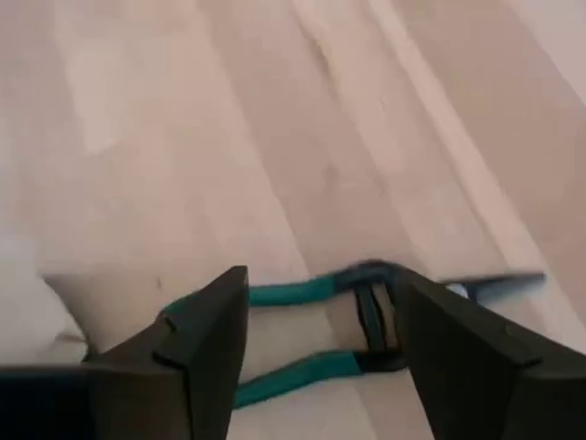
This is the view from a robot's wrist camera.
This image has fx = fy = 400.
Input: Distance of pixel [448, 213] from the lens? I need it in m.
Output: 0.173 m
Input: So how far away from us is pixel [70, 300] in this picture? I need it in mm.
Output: 208 mm
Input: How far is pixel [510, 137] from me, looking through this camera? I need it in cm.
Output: 17.2 cm
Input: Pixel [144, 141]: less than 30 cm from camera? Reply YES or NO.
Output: YES
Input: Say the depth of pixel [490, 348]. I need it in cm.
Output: 6.5 cm
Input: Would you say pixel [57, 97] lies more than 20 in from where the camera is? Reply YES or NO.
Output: NO
